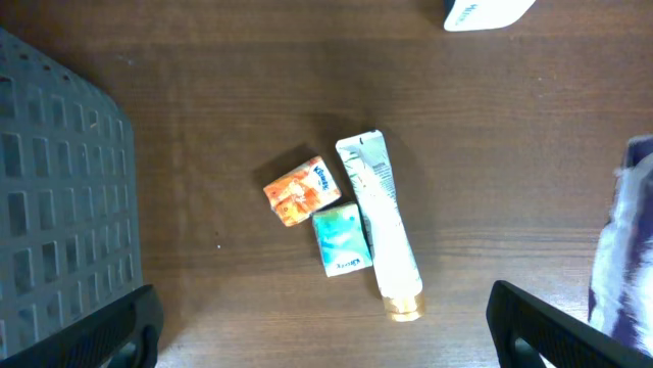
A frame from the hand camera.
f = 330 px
In this image, is the orange pack narrower than 40mm?
Answer:
nope
What is the longest dimension of the orange pack, in mm?
Answer:
76
Depth reading at the orange pack, in mm?
Answer:
373
